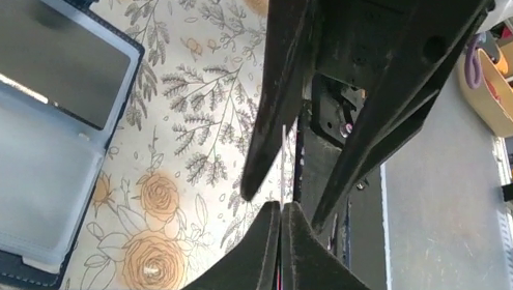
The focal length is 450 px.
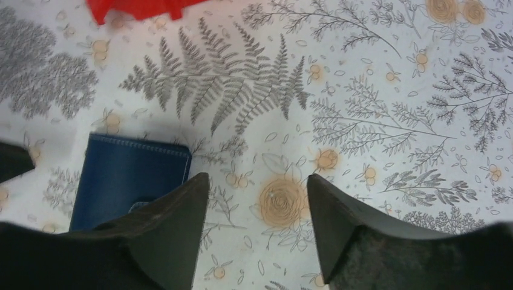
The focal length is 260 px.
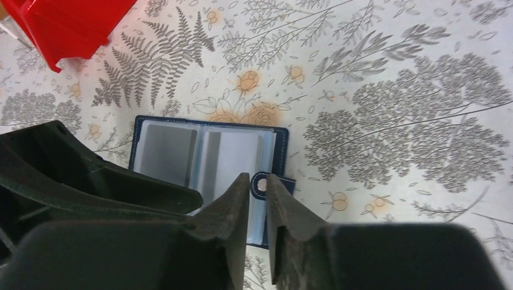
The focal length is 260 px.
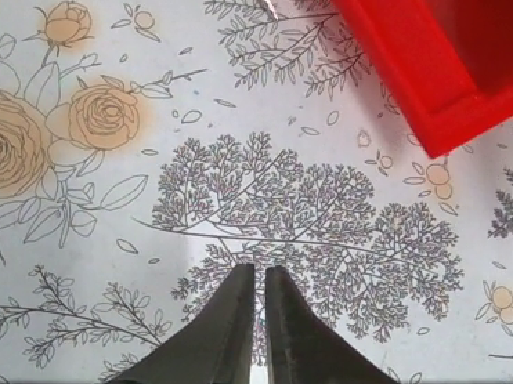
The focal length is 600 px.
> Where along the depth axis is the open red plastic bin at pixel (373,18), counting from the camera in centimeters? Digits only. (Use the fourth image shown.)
23.6
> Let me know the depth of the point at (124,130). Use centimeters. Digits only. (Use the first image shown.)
26.9
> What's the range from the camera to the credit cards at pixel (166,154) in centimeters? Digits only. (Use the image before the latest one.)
24.9
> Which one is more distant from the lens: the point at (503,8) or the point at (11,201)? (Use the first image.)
point at (503,8)
